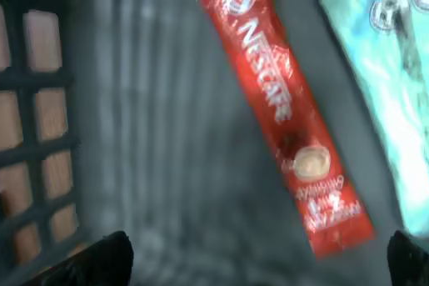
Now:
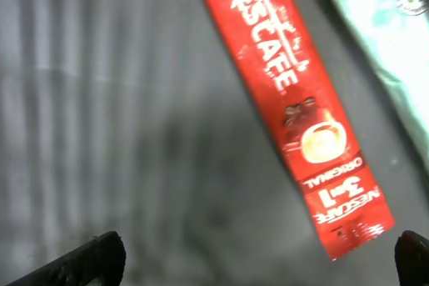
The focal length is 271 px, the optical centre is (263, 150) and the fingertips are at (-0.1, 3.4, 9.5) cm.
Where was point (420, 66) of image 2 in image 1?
[389, 76]
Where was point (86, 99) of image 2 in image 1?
[151, 108]
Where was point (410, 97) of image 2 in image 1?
[380, 104]
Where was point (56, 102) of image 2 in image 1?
[132, 111]
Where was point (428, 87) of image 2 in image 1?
[395, 96]
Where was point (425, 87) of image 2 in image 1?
[392, 95]
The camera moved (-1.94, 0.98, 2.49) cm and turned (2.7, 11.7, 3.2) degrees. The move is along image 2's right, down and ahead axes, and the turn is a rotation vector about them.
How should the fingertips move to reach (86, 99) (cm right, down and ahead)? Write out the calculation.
Match in image 1: (151, 108)
Lens distortion: small
Without the rotation = (151, 108) rotated by (-2.7, -11.7, -3.2) degrees = (78, 126)
Disparity in y = 126 - 99 = 27 px
Pixels from centre = 126 - 150 = -24 px
Depth = (focal length * move down - pixels from centre * move ahead) / disparity = (271 * 0.98 - (-24) * 2.49) / 27 = (265.58 - (-59.76)) / 27 = 325.34 / 27 = 12.0 cm
Right of the camera = (x - centre x) * depth / focal length = (86 - 263) * 12.0 / 271 = -7.8 cm
Down from the camera = (y - centre y) * depth / focal length = (99 - 150) * 12.0 / 271 = -2.3 cm
Offset = (right, down, depth) - fingertips = (-7.8, -2.3, 12.0) - (-0.1, 3.4, 9.5) = (-7.7, -5.7, 2.5) cm
Between the fingers? no
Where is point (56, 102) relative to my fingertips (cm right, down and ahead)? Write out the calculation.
Match in image 1: (132, 111)
Lens distortion: small
Without the rotation = (132, 111) rotated by (-2.7, -11.7, -3.2) degrees = (54, 130)
Disparity in y = 130 - 102 = 28 px
Pixels from centre = 130 - 150 = -20 px
Depth = (focal length * move down - pixels from centre * move ahead) / disparity = (271 * 0.98 - (-20) * 2.49) / 28 = (265.58 - (-49.8)) / 28 = 315.38 / 28 = 11.3 cm
Right of the camera = (x - centre x) * depth / focal length = (56 - 263) * 11.3 / 271 = -8.6 cm
Down from the camera = (y - centre y) * depth / focal length = (102 - 150) * 11.3 / 271 = -2.0 cm
Offset = (right, down, depth) - fingertips = (-8.6, -2.0, 11.3) - (-0.1, 3.4, 9.5) = (-8.5, -5.4, 1.8) cm
Between the fingers? no
